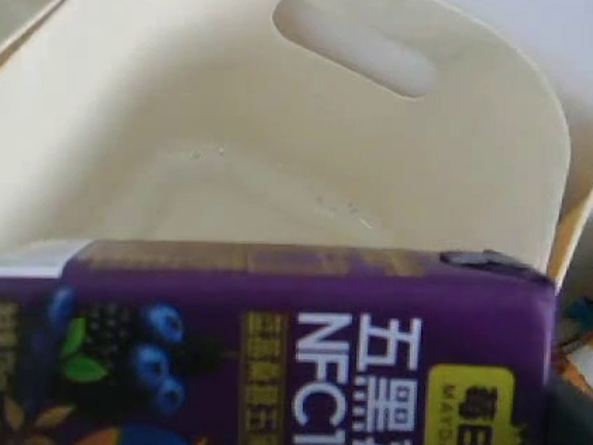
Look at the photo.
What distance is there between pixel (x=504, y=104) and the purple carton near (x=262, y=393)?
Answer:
approx. 224 mm
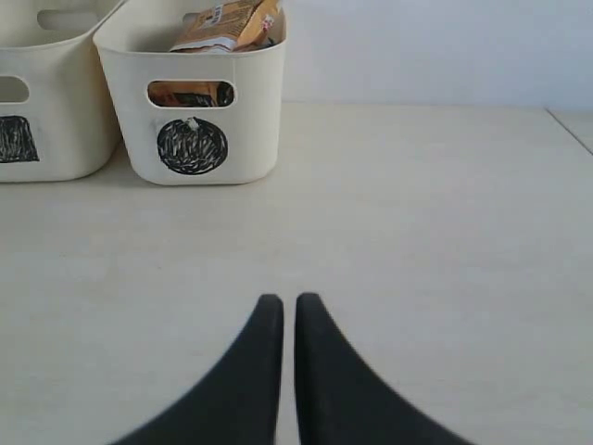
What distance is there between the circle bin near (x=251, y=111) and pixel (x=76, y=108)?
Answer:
approx. 171 mm
